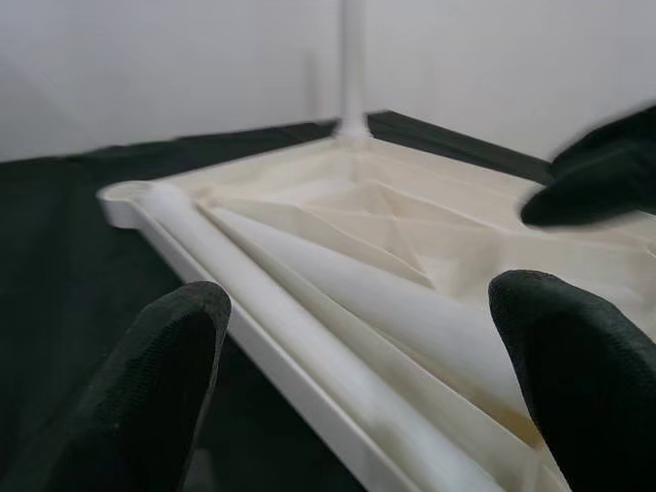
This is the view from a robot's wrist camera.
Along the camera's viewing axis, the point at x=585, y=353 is 7cm out.
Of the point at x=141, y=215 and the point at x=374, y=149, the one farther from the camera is the point at x=374, y=149.
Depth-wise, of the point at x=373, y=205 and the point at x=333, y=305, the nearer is the point at x=333, y=305.
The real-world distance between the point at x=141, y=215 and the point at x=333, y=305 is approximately 22cm.
